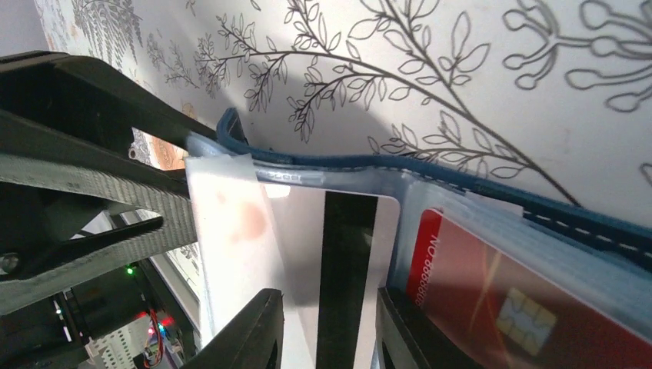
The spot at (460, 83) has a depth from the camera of 6.6 centimeters.
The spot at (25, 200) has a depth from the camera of 10.4 centimeters.
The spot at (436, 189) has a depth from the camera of 7.4 centimeters.
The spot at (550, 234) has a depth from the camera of 6.0 centimeters.
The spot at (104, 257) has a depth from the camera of 10.7 centimeters.
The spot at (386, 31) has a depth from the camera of 7.4 centimeters.
